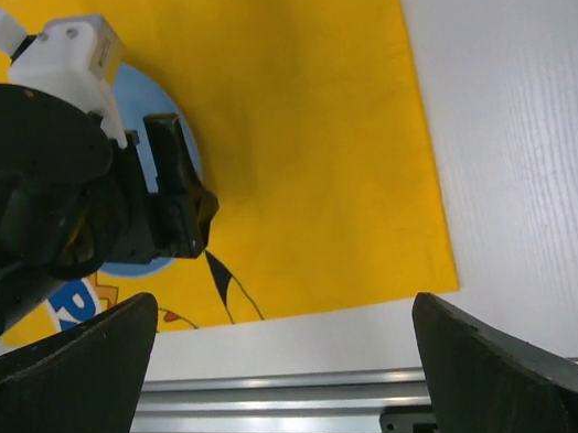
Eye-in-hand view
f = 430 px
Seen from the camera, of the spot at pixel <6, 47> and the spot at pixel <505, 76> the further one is the spot at pixel <505, 76>.
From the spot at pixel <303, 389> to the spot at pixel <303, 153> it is 23.3 centimetres.
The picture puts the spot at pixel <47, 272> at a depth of 21.3 centimetres.
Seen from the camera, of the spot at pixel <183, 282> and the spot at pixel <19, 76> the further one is the spot at pixel <183, 282>.
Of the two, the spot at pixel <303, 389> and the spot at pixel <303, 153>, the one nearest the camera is the spot at pixel <303, 153>.
